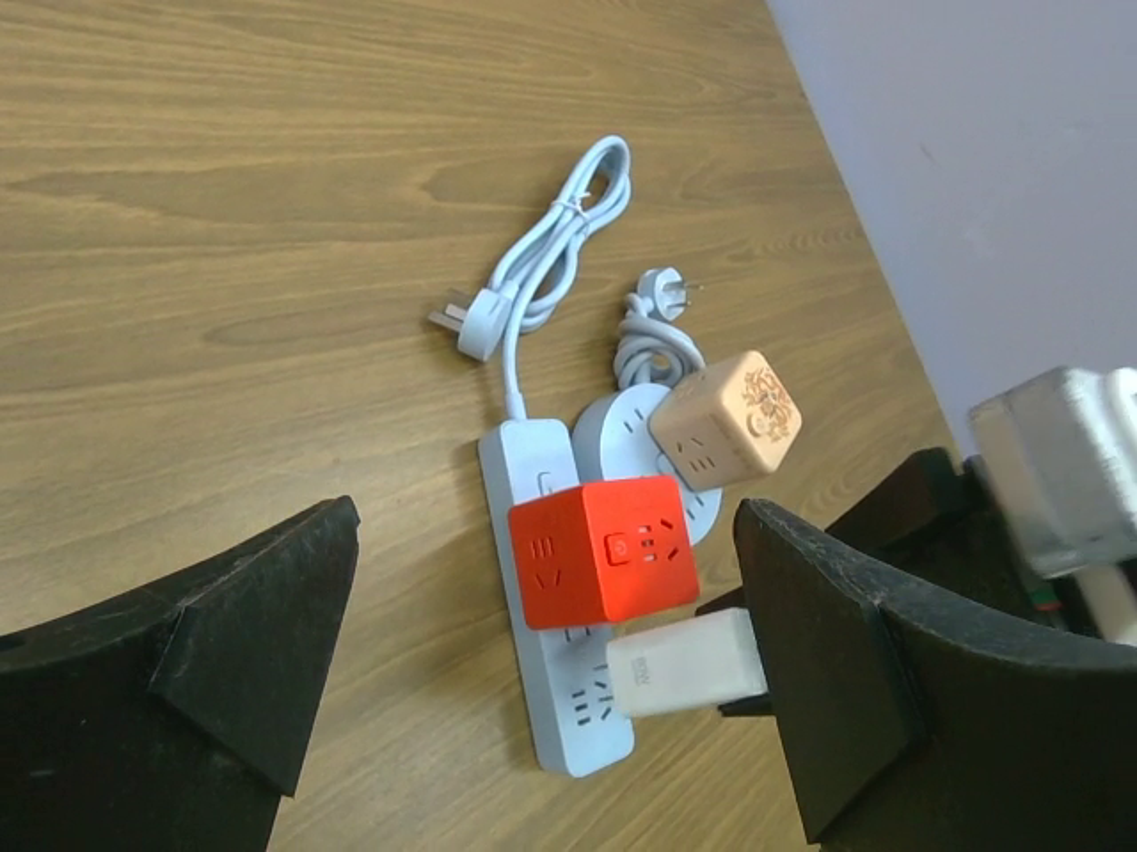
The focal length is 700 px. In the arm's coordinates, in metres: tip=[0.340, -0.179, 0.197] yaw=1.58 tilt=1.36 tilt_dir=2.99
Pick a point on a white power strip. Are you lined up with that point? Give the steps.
White power strip: at (581, 735)
Where the gripper would land if it went straight down: (293, 624)
Gap right in the picture ≈ 0.132 m
Gap up in the picture ≈ -0.042 m
Picture right, in the arm's axes = (cos(yaw), sin(yaw)) = (cos(1.58), sin(1.58)) = (-0.009, 1.000)
Picture up, in the arm's axes = (-sin(yaw), cos(yaw)) = (-1.000, -0.009)
Move = gap right × picture right + gap up × picture up = 0.132 × (-0.009, 1.000) + (-0.042) × (-1.000, -0.009) = (0.041, 0.132) m
Target = tip + move = (0.340, -0.179) + (0.041, 0.132) = (0.381, -0.047) m
Length of the move = √(0.041² + 0.132²) = 0.138 m
Lined up (within 0.02 m)? 0.138 ≥ 0.02, so no
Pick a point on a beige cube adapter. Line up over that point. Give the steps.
Beige cube adapter: at (729, 425)
Where the gripper would land if it went straight down: (293, 624)
Gap right in the picture ≈ 0.183 m
Gap up in the picture ≈ 0.107 m
Picture right, in the arm's axes = (cos(yaw), sin(yaw)) = (cos(1.58), sin(1.58)) = (-0.009, 1.000)
Picture up, in the arm's axes = (-sin(yaw), cos(yaw)) = (-1.000, -0.009)
Move = gap right × picture right + gap up × picture up = 0.183 × (-0.009, 1.000) + 0.107 × (-1.000, -0.009) = (-0.109, 0.182) m
Target = tip + move = (0.340, -0.179) + (-0.109, 0.182) = (0.231, 0.003) m
Length of the move = √((-0.109)² + 0.182²) = 0.212 m
Lined up already (within 0.02 m)? 0.212 ≥ 0.02, so no
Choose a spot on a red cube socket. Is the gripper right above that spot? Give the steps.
Red cube socket: at (601, 549)
Where the gripper would land if it went straight down: (293, 624)
Gap right in the picture ≈ 0.096 m
Gap up in the picture ≈ 0.028 m
Picture right, in the arm's axes = (cos(yaw), sin(yaw)) = (cos(1.58), sin(1.58)) = (-0.009, 1.000)
Picture up, in the arm's axes = (-sin(yaw), cos(yaw)) = (-1.000, -0.009)
Move = gap right × picture right + gap up × picture up = 0.096 × (-0.009, 1.000) + 0.028 × (-1.000, -0.009) = (-0.029, 0.096) m
Target = tip + move = (0.340, -0.179) + (-0.029, 0.096) = (0.311, -0.083) m
Length of the move = √((-0.029)² + 0.096²) = 0.100 m
Lined up (within 0.02 m)? 0.100 ≥ 0.02, so no
